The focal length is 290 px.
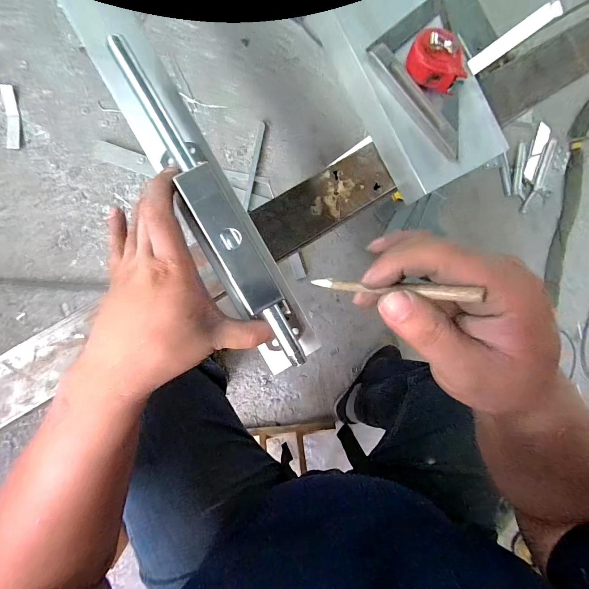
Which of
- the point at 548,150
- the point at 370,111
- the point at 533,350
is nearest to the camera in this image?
the point at 533,350

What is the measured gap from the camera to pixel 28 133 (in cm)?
76.8

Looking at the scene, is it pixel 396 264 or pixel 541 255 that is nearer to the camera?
pixel 396 264

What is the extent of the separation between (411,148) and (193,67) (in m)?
0.748

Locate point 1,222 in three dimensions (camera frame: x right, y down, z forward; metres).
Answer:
(-0.750, -0.184, 0.736)

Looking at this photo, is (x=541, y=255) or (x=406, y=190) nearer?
(x=406, y=190)

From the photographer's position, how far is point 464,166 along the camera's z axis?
38.6 cm

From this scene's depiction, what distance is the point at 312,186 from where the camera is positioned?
16.35 inches

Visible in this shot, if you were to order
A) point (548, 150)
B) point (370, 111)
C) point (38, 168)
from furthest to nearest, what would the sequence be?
point (548, 150) > point (38, 168) > point (370, 111)

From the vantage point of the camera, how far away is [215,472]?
355 millimetres

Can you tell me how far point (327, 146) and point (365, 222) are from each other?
0.257 metres

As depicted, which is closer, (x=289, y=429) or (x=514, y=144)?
(x=289, y=429)

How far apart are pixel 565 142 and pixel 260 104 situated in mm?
987

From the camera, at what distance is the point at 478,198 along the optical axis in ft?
3.077

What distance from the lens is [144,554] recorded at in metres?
0.336

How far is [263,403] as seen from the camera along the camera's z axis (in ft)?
2.750

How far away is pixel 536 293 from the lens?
135 mm

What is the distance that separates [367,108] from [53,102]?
881 mm

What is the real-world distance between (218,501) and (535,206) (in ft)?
3.995

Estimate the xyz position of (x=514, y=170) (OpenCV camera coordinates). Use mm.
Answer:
(710, -401, 927)

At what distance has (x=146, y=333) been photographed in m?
0.191

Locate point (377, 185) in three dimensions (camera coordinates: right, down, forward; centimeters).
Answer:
(12.5, -16.4, 43.0)

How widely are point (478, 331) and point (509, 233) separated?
1.056 meters
